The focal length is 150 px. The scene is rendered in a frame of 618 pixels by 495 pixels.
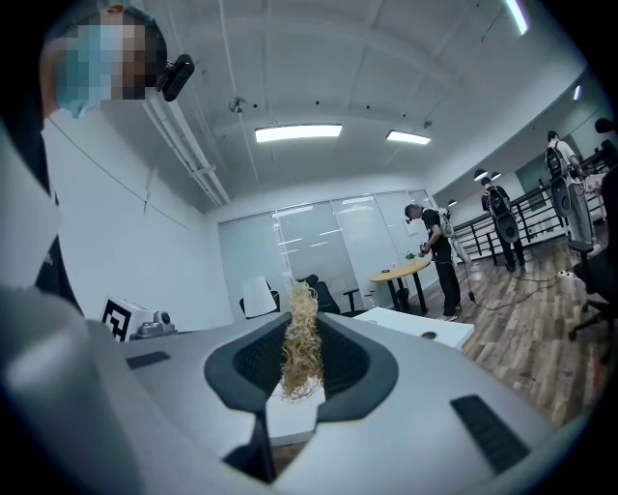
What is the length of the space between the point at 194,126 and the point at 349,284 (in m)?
3.621

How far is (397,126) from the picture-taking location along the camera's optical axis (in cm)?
247.4

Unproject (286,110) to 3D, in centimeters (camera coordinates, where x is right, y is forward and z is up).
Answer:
(-35.6, 193.8, 220.3)

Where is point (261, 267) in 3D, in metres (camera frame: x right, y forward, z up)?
(-0.771, 2.344, -0.411)

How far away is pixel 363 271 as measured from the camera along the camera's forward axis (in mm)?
2524

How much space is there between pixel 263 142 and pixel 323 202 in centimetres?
163.5

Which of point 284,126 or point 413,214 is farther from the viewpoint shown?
point 413,214

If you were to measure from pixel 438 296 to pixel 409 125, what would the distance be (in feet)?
12.260

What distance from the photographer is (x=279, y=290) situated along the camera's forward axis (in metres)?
2.279

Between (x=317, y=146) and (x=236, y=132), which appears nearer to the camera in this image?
(x=236, y=132)

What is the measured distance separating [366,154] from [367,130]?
79.4 centimetres

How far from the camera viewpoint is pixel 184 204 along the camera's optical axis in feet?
5.974

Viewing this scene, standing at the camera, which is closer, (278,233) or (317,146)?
(278,233)

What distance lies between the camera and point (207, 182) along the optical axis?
1888 mm

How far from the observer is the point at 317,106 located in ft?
6.640

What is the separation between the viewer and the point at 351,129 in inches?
98.90

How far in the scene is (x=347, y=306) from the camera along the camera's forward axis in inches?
91.37

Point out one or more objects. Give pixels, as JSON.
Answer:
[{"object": "scrubber", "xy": [301, 337]}]
